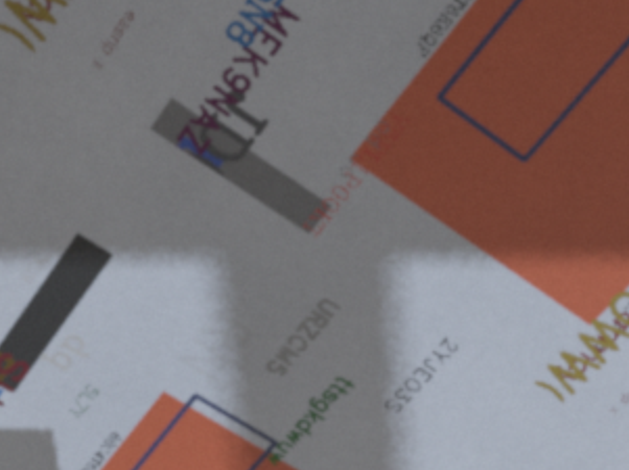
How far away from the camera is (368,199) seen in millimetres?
83

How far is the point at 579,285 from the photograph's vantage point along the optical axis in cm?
8.6

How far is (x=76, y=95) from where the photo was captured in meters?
0.081

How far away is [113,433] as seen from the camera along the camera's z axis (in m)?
0.095

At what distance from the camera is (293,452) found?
95 mm

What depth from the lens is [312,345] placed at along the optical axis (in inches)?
3.52

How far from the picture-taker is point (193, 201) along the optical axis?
0.084 metres

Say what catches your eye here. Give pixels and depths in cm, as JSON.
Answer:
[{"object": "book", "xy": [391, 230], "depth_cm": 8.4}]

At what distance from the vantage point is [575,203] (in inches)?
3.25
